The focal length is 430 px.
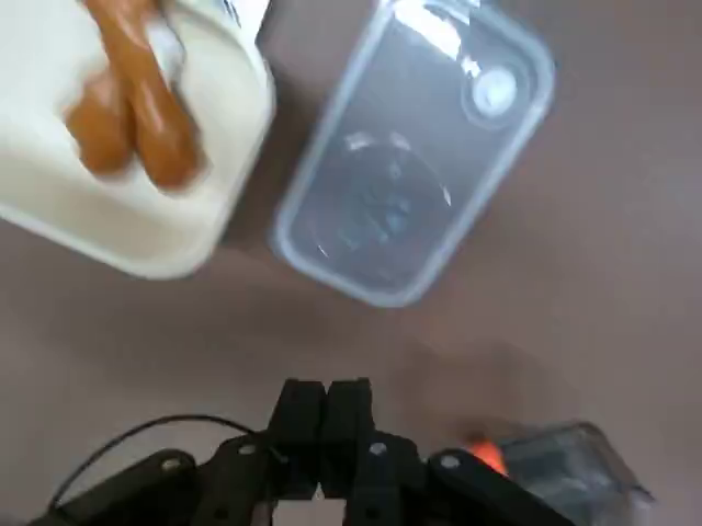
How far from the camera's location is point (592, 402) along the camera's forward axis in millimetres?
353

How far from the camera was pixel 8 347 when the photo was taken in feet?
1.071

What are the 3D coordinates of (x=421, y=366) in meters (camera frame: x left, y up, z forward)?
(-0.053, -0.079, 0.336)

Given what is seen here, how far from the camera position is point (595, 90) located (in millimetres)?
250

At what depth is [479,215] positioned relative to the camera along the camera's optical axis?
11.11 inches

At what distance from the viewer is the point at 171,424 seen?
362 millimetres

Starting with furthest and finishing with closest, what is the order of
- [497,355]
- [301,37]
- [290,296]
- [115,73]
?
[497,355]
[290,296]
[301,37]
[115,73]

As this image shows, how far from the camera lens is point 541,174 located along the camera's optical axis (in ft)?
0.889

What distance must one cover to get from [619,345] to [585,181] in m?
0.141

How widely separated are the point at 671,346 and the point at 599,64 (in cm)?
22.6

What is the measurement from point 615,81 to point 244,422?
36.5 centimetres

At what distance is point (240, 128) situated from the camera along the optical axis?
19.9 cm

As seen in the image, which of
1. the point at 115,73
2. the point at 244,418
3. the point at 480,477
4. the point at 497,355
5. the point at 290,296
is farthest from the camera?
the point at 244,418

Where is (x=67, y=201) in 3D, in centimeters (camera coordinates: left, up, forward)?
(14.0, 3.3, 20.5)

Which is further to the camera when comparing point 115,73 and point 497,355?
point 497,355

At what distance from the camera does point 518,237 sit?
11.40 inches

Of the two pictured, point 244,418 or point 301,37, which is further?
point 244,418

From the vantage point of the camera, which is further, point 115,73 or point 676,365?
point 676,365

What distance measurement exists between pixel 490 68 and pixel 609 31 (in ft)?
0.221

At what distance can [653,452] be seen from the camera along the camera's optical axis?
14.87 inches

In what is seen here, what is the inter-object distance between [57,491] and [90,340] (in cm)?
19.1

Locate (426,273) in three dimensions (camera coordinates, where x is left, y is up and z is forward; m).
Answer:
(-0.051, -0.004, 0.299)

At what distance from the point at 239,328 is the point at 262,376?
0.157 feet
